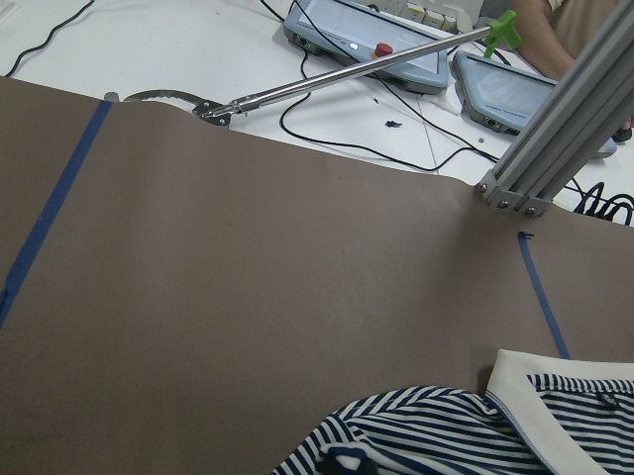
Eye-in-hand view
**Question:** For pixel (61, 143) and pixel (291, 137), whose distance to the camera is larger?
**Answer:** pixel (291, 137)

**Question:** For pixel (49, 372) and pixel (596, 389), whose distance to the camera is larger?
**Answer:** pixel (596, 389)

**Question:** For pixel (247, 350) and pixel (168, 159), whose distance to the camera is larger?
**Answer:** pixel (168, 159)

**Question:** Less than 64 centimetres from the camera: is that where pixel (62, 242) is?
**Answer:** yes

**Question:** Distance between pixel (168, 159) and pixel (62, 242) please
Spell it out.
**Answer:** eleven centimetres

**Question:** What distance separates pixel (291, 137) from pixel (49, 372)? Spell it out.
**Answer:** forty-five centimetres

